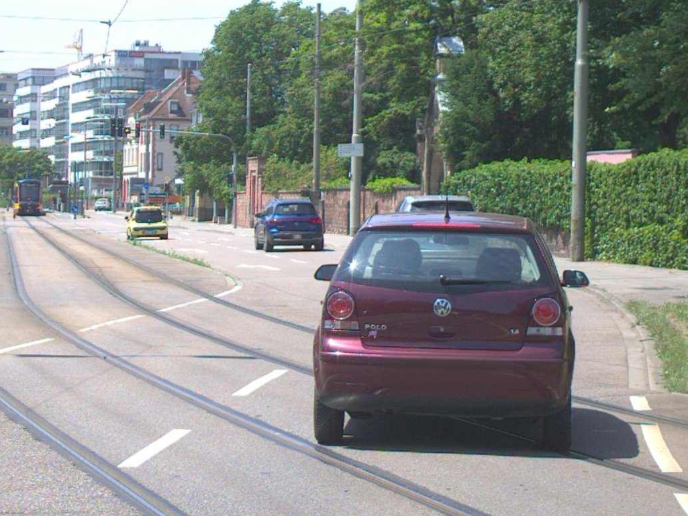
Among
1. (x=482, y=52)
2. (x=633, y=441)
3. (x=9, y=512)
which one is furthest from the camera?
(x=482, y=52)

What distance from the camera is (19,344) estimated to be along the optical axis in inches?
922

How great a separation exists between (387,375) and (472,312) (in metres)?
0.61

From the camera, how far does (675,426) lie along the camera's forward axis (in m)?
16.1

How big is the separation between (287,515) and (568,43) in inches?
2178

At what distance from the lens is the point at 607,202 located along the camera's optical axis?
54.9 meters

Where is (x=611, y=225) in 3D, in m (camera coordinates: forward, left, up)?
(54.78, -6.33, 0.76)

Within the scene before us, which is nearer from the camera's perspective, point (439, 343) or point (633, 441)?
point (439, 343)

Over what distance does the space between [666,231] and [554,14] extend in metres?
17.7

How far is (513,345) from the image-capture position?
13478 mm

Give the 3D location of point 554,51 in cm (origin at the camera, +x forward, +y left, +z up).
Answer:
(6536, -595, 581)

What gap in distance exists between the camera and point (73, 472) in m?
12.6

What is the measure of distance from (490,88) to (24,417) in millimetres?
54481

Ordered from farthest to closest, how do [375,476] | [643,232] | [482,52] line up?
[482,52], [643,232], [375,476]

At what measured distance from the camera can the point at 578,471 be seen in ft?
43.3

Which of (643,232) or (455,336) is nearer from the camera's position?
(455,336)

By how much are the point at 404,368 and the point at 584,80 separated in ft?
173

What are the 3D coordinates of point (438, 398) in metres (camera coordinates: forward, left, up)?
(13.40, -0.55, -0.81)

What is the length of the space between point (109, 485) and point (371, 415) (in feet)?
6.80

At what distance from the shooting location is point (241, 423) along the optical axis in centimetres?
1573

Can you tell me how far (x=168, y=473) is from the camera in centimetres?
1275

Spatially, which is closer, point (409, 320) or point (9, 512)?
point (9, 512)

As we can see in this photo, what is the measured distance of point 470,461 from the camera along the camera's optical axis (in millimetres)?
13506
